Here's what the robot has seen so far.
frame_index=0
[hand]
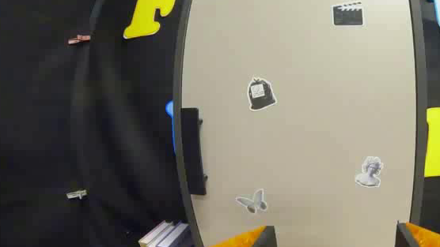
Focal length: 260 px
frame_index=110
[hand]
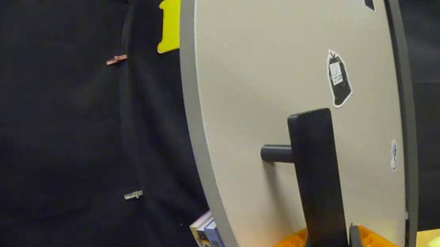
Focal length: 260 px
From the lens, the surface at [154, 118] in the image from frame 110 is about 119.3 cm away.
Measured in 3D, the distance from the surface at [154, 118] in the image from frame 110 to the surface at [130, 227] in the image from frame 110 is 60.5 cm.
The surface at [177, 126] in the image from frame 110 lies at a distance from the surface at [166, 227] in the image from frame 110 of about 58.5 cm.
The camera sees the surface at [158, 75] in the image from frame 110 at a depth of 117.5 cm.
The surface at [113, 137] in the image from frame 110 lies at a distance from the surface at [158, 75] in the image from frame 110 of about 38.9 cm.
